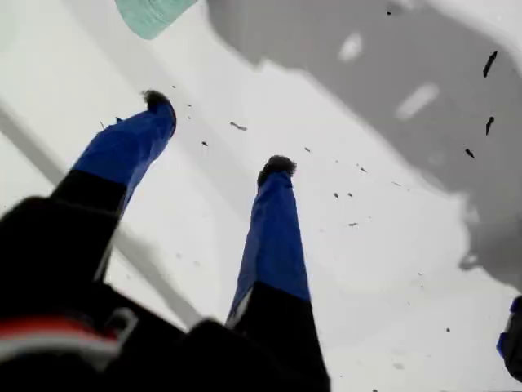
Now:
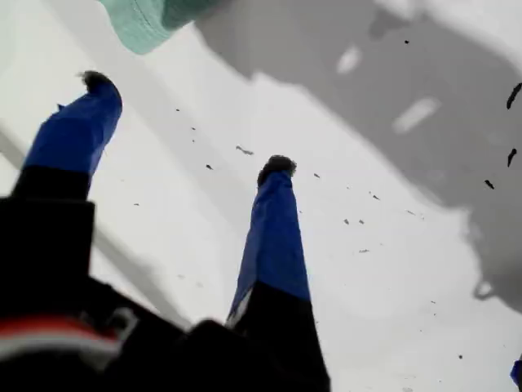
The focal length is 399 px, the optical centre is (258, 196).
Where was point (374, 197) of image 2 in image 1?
[362, 169]
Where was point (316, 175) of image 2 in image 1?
[306, 149]
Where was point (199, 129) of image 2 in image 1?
[195, 107]
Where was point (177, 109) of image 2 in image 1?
[173, 86]
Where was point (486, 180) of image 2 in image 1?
[466, 149]
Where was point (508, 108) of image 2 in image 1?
[485, 76]
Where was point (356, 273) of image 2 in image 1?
[347, 248]
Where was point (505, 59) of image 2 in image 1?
[480, 29]
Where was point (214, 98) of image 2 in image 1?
[209, 74]
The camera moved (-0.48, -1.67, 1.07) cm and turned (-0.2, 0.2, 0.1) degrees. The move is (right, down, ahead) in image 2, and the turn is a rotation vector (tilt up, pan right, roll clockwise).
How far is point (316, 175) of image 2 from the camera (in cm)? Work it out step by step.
Same point in image 1: (306, 149)
Lens distortion: small
Without the rotation = (306, 149) rotated by (0.2, -0.2, -0.1) degrees = (305, 148)
Shift in y = 148 - 175 = -27 px
Pixels from centre = 148 - 196 = -48 px
Depth = (focal length * move down - pixels from centre * move ahead) / shift = (399 * (-1.67) - (-48) * 1.07) / (-27) = (-666.33 - (-51.36)) / (-27) = -614.97 / (-27) = 22.8 cm
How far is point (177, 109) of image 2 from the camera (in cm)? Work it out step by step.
Same point in image 1: (173, 86)
Lens distortion: small
Without the rotation = (173, 86) rotated by (0.2, -0.2, -0.1) degrees = (171, 85)
Shift in y = 85 - 109 = -24 px
Pixels from centre = 85 - 196 = -111 px
Depth = (focal length * move down - pixels from centre * move ahead) / shift = (399 * (-1.67) - (-111) * 1.07) / (-24) = (-666.33 - (-118.77)) / (-24) = -547.56 / (-24) = 22.8 cm
